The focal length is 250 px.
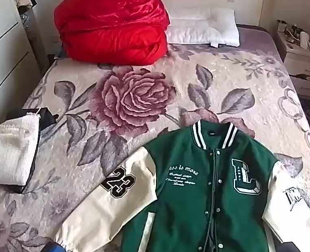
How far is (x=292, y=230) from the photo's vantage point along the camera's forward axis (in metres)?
0.67

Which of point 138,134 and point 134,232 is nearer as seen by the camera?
point 134,232

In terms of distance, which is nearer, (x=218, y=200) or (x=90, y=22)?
(x=218, y=200)

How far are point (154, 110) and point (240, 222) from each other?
627mm

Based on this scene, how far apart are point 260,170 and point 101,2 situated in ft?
3.78

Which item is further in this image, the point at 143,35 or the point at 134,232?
the point at 143,35

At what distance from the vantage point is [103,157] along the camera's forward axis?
3.166 feet

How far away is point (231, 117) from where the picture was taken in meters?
1.08

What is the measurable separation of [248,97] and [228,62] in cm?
32.7

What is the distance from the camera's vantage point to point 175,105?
1.16 metres

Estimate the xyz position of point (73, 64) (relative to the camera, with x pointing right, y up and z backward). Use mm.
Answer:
(-499, 388, -1468)

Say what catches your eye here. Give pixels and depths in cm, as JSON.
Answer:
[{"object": "white pillow", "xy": [205, 27], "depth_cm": 157.2}, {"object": "folded cream garment", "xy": [9, 154], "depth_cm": 87.3}, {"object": "red quilt", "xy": [111, 18], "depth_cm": 124.7}, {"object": "green varsity jacket", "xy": [201, 211], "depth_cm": 76.0}]

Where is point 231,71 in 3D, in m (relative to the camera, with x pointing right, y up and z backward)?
(0.415, 0.312, -1.328)

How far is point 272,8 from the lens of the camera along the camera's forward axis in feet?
5.36

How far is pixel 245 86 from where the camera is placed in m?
1.23

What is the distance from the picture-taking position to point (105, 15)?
1.24 m

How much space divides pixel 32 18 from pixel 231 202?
215.1cm

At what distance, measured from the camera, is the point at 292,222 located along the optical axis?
69.6 centimetres
